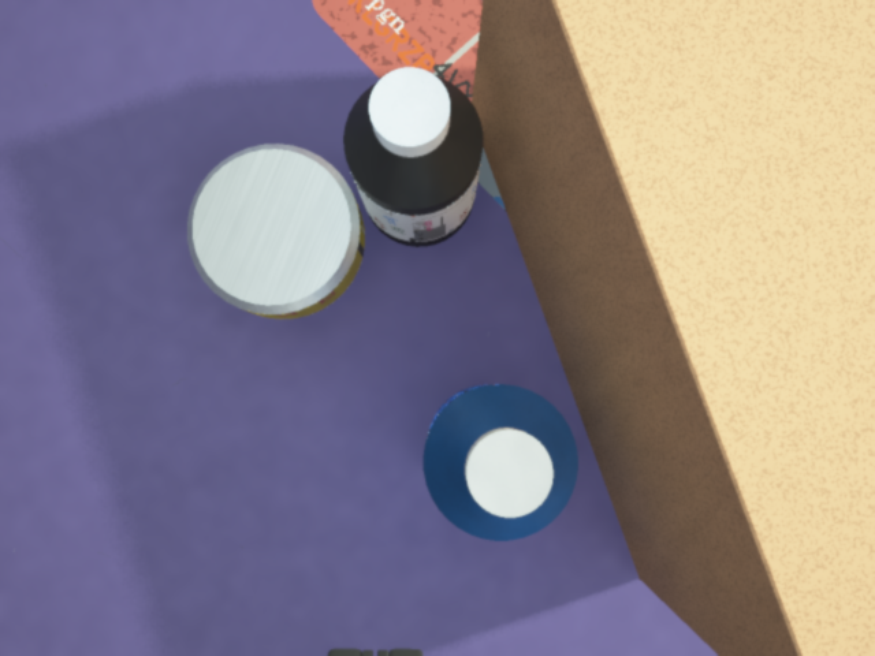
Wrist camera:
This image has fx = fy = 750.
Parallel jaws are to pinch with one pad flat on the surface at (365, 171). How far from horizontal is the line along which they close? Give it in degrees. 34 degrees
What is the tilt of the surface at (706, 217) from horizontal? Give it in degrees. 0 degrees
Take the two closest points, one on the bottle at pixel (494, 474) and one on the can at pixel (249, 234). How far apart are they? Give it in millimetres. 78 millimetres
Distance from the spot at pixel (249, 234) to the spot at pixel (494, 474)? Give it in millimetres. 180 millimetres
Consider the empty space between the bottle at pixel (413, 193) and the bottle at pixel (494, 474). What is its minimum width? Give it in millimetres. 77 millimetres
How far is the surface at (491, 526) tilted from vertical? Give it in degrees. 35 degrees
